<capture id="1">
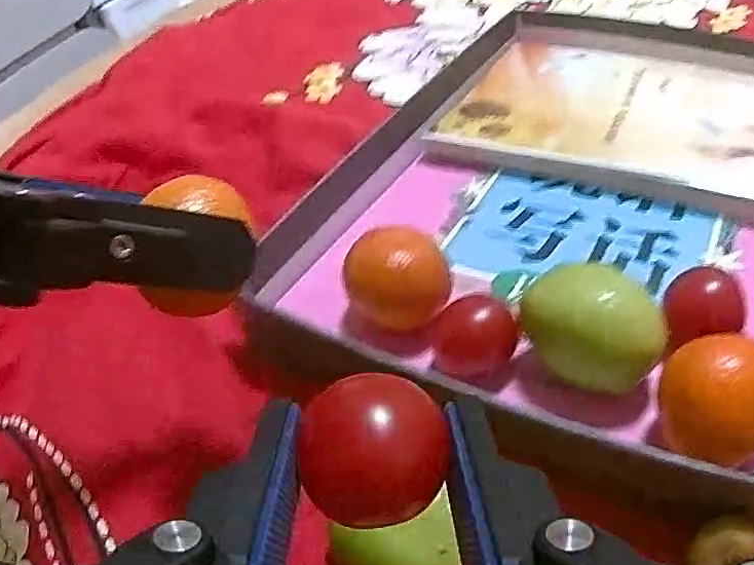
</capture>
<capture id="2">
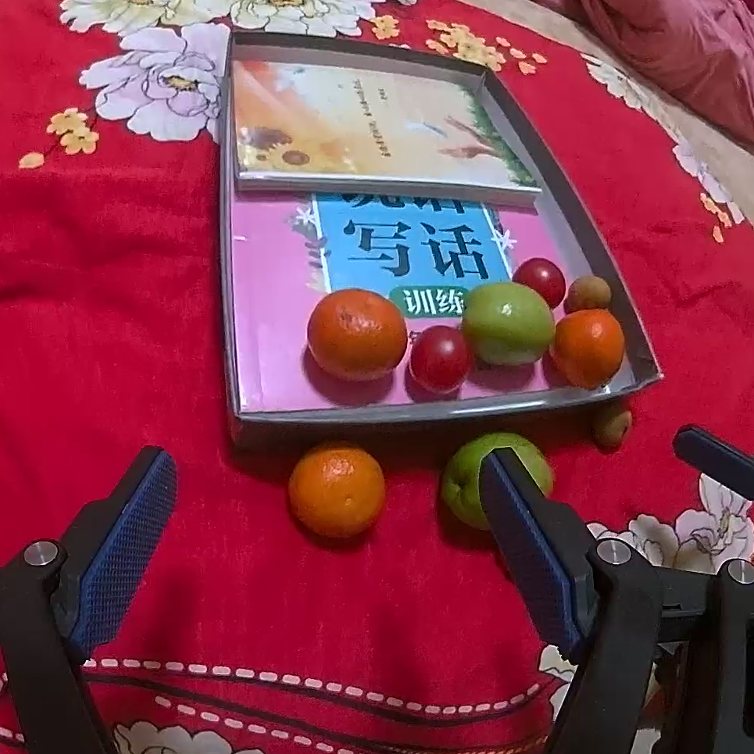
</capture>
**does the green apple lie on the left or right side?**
right

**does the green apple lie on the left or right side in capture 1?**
right

